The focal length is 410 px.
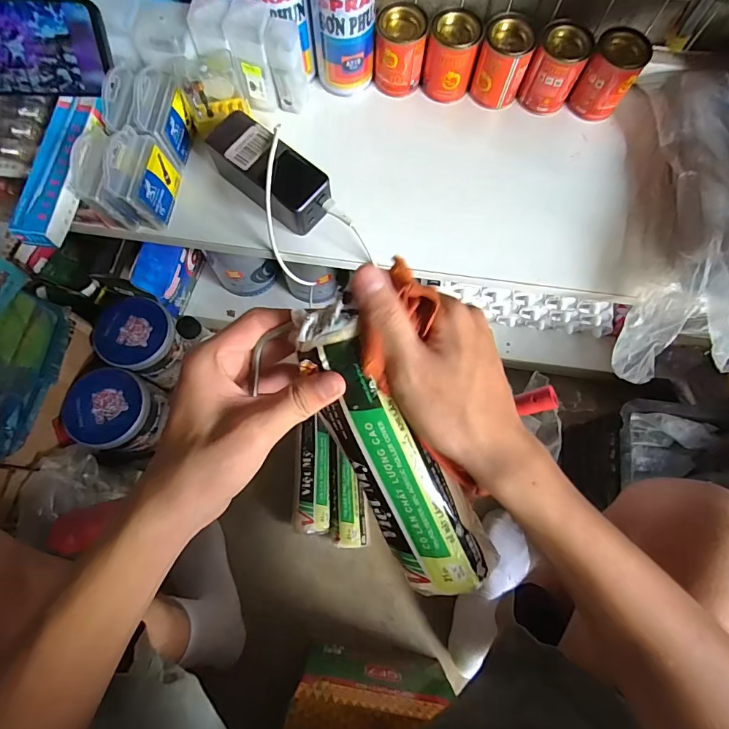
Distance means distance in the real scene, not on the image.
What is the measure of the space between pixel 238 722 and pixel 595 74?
0.93 meters

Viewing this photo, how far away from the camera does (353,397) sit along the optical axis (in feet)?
0.78

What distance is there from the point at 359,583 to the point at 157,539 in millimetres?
535

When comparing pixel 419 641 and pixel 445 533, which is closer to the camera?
pixel 445 533

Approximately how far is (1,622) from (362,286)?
1.010ft

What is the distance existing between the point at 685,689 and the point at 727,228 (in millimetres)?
398

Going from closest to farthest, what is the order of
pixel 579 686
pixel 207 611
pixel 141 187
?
pixel 579 686, pixel 141 187, pixel 207 611

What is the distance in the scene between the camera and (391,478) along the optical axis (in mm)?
252

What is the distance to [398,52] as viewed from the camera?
44.1cm

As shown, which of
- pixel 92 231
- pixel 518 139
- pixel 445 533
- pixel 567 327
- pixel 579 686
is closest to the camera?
pixel 445 533

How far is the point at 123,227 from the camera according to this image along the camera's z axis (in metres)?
0.44

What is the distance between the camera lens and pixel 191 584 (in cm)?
62.9

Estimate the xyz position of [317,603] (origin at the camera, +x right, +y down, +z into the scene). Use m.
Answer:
(-0.075, 0.382, 0.656)

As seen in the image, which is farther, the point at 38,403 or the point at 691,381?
the point at 691,381

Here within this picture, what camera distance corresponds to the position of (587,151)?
0.47m

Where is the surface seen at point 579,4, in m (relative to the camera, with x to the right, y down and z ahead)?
(0.249, -0.416, 0.475)

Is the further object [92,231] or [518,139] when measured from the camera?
[518,139]

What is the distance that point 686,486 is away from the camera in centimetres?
30.0

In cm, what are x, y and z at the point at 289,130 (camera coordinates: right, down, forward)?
(-9.0, -28.2, 49.4)

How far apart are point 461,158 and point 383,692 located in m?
0.66

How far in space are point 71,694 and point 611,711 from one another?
1.072 ft

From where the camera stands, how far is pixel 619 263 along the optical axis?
441 mm

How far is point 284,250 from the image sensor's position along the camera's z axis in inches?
17.97
